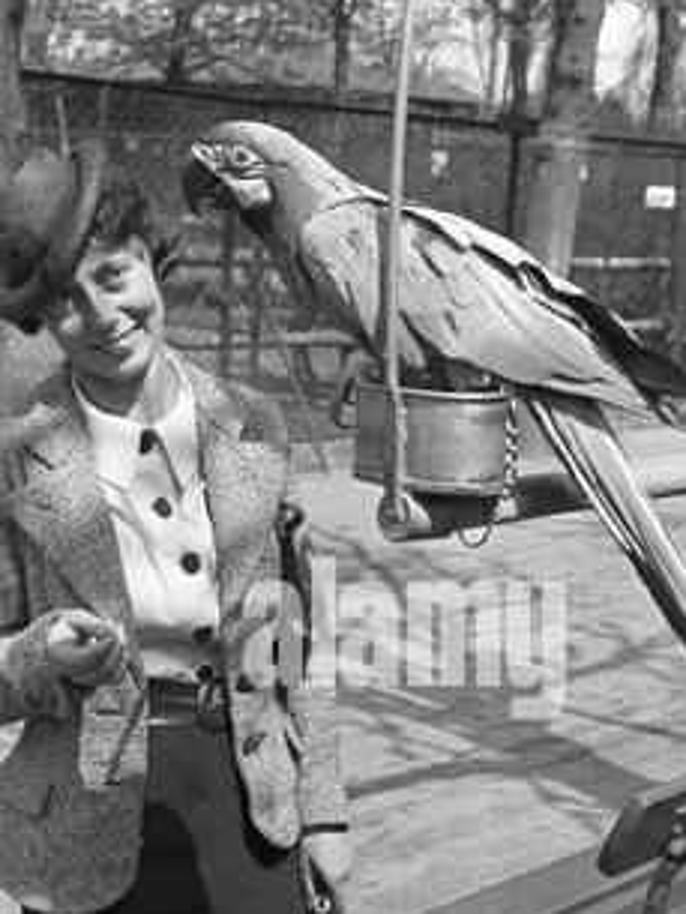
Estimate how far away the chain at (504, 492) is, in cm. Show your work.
Edge pixels: (514, 399), (468, 549)
Actual size ≈ 25.1 cm
Apparent size = sqrt((514 - 468)^2 + (549 - 399)^2) = 157 px
Focal length ≈ 1730 px
Depth = focal length * actual size / apparent size = 1730 * 25.1 / 157 = 276.6 cm
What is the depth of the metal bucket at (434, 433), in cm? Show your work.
Edge pixels: (353, 437), (511, 437)
Actual size ≈ 24.2 cm
Apparent size = 511 - 353 = 158 px
Depth = focal length * actual size / apparent size = 1730 * 24.2 / 158 = 265.0 cm
